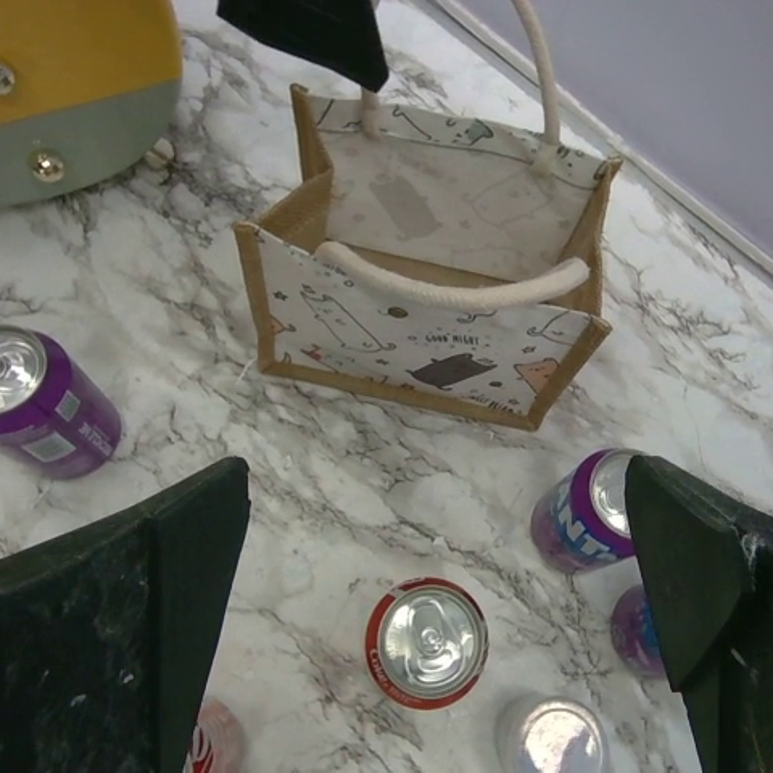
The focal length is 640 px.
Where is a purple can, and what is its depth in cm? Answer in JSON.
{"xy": [21, 395], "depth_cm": 33.0}
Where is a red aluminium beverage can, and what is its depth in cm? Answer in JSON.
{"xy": [425, 643], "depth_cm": 31.7}
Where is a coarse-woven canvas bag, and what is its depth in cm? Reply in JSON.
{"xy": [419, 229], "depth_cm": 50.8}
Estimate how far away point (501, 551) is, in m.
0.457
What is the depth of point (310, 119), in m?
0.390
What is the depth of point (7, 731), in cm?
6.9
